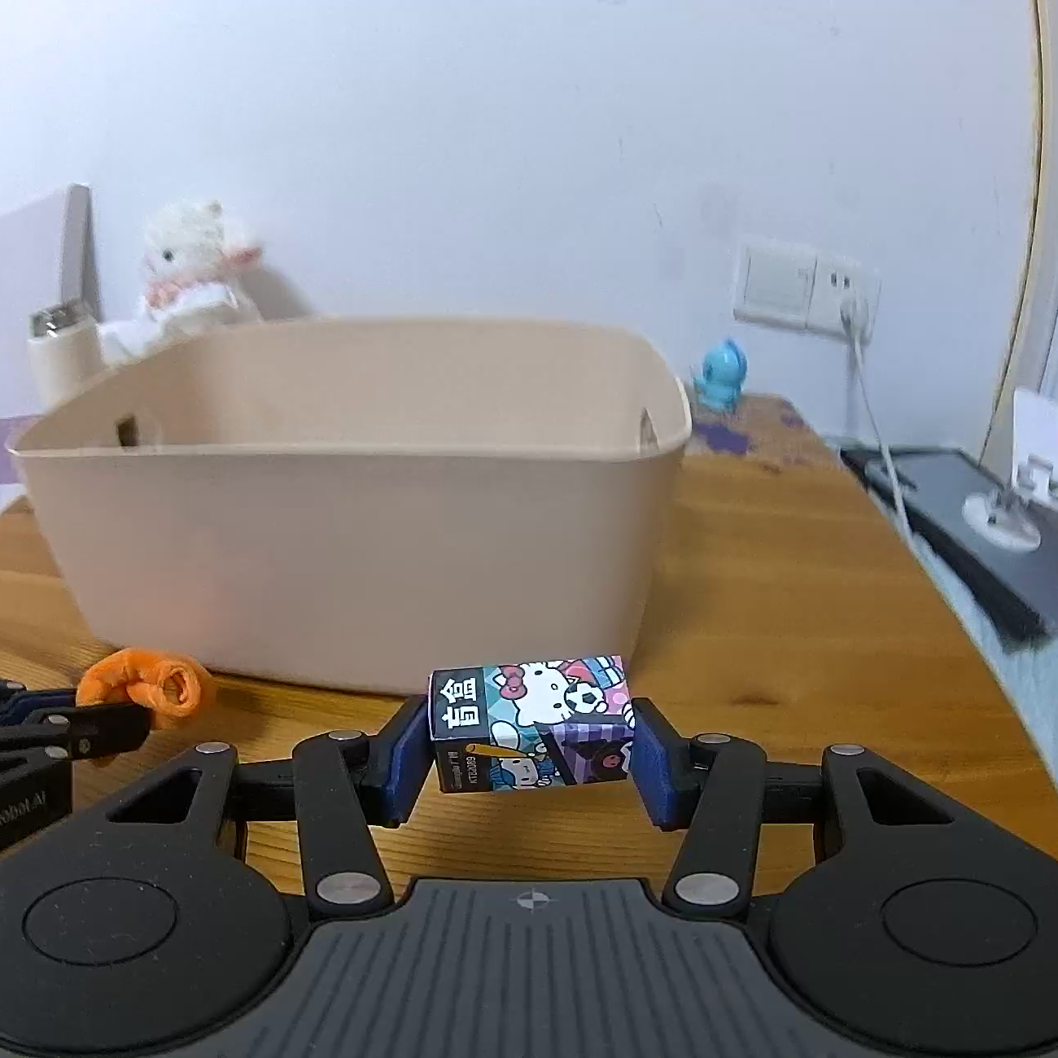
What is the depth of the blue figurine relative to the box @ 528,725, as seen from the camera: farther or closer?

Farther.

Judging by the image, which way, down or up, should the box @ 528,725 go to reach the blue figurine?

Up.

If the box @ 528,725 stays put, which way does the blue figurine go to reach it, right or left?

Left.

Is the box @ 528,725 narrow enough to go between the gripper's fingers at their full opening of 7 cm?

Yes.

